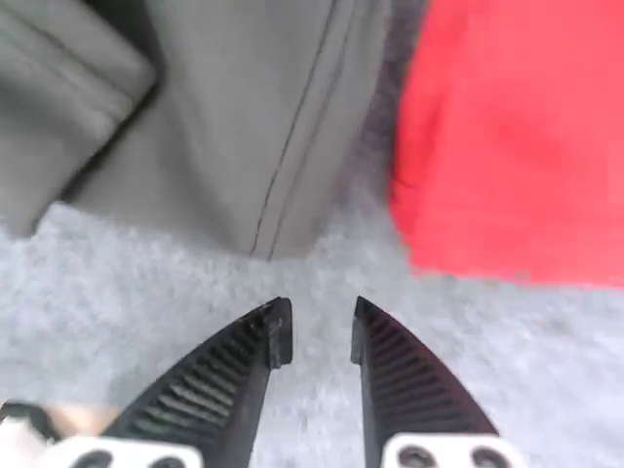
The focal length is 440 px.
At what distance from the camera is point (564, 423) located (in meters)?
0.191

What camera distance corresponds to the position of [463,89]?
10.6 centimetres

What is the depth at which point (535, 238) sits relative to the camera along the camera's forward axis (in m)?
0.121

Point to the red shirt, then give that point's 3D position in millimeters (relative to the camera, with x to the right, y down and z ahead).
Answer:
(517, 136), at (48, -24, 109)

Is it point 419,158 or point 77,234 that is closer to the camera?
point 419,158

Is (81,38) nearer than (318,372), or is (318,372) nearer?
(81,38)

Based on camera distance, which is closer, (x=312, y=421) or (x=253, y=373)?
(x=253, y=373)

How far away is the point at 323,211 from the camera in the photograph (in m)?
0.145

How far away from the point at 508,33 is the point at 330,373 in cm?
13.6

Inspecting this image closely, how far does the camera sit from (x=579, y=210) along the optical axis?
0.116m

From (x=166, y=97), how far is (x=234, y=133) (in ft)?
0.074

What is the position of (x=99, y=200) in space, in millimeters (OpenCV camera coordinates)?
(-69, -11, 138)

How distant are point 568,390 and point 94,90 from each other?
203mm

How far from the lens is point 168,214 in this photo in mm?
141

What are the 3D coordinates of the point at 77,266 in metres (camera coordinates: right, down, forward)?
(-0.088, 0.012, 0.159)

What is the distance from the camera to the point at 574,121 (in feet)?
0.344

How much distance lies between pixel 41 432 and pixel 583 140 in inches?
9.28

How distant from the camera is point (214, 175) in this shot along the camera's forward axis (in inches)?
5.29
